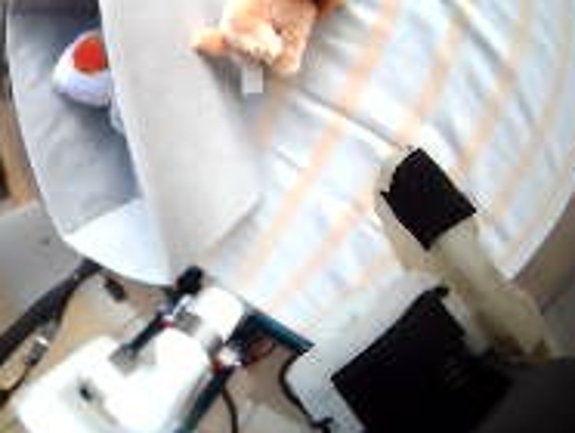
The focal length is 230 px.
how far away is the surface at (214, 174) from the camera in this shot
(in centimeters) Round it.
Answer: 19
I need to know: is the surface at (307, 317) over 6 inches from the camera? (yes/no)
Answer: Yes.
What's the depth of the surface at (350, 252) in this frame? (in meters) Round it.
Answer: 0.29
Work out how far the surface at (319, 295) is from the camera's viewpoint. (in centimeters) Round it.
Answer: 33
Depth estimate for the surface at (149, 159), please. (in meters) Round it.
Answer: 0.12
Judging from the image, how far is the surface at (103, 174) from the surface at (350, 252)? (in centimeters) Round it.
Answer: 36
